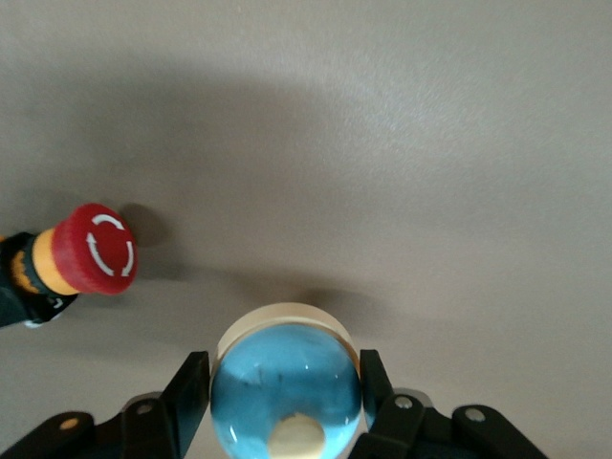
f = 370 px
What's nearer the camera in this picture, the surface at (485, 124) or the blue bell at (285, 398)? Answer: The nearer one is the blue bell at (285, 398).
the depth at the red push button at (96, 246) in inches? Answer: 5.7 inches or so.
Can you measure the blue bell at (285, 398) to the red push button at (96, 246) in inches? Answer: roughly 3.7 inches
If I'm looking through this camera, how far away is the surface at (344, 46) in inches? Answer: Around 5.9 inches.
